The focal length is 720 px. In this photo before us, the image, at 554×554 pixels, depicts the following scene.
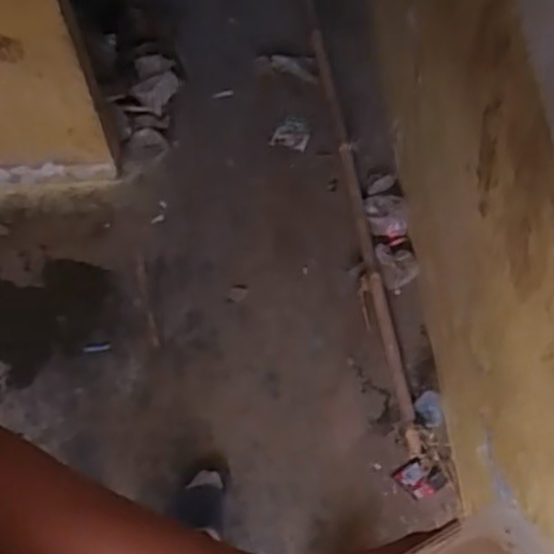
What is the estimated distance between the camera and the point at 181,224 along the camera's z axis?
1814 mm

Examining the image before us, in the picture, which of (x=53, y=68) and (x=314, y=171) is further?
(x=314, y=171)

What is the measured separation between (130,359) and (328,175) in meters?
0.693

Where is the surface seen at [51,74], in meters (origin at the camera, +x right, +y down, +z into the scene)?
(-0.482, -0.430, 1.601)

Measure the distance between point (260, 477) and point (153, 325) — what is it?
17.28 inches

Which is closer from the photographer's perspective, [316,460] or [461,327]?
[461,327]

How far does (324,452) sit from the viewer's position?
4.880ft

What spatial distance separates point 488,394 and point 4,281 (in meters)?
1.165

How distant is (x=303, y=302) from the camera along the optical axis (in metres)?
1.681

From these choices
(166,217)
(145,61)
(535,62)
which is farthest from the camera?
(145,61)

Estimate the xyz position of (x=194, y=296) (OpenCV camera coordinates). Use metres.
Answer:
(-0.193, 0.048, 1.694)

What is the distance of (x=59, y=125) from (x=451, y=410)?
1083 millimetres

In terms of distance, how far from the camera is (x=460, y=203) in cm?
131.2

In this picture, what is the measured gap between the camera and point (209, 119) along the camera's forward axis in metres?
1.986

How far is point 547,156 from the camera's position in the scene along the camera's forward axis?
3.031 ft

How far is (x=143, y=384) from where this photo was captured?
1.578 m

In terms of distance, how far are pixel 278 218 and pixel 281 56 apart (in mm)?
535

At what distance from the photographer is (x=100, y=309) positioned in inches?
66.28

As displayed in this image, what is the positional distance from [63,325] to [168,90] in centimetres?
72.6

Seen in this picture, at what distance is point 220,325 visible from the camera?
1.659 metres

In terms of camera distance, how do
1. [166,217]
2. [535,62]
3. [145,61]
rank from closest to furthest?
[535,62]
[166,217]
[145,61]

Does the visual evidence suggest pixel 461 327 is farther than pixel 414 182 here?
No

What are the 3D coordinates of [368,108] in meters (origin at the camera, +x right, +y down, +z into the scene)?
(0.240, -0.436, 1.910)
